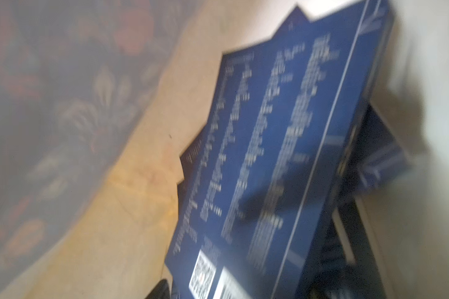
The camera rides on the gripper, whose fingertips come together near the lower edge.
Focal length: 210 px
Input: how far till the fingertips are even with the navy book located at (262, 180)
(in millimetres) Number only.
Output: 32
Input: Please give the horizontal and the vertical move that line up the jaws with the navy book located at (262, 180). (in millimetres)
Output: right 13; up 35
